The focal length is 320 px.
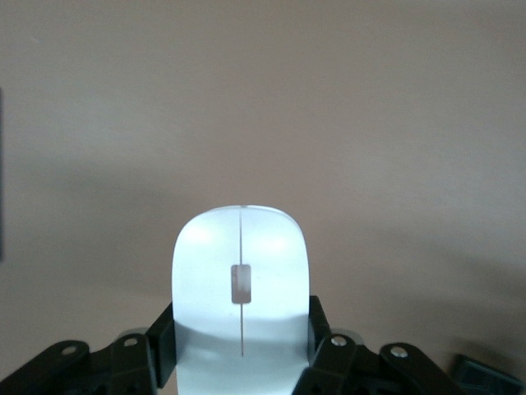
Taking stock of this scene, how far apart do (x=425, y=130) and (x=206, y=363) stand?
33.3cm

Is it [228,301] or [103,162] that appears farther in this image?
[103,162]

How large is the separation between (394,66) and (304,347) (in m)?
0.325

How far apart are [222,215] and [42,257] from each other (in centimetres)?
34.6

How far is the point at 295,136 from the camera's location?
35.6 cm

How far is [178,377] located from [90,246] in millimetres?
286

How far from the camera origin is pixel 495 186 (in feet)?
1.168

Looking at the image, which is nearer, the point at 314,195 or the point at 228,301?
the point at 228,301

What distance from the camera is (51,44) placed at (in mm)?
353

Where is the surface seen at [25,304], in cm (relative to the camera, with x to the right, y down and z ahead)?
(-28.6, 12.2, 37.6)

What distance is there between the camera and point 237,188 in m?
0.361

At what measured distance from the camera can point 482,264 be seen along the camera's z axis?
1.186ft

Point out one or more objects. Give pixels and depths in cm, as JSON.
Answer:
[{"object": "white mouse", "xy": [240, 296], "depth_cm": 13.5}]

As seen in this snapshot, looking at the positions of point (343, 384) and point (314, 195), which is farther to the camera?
point (314, 195)

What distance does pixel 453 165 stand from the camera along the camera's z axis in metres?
0.355

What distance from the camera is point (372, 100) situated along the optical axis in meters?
0.352

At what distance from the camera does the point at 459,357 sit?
1.191 feet

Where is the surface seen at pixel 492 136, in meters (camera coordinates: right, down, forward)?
(0.253, -0.071, 0.353)
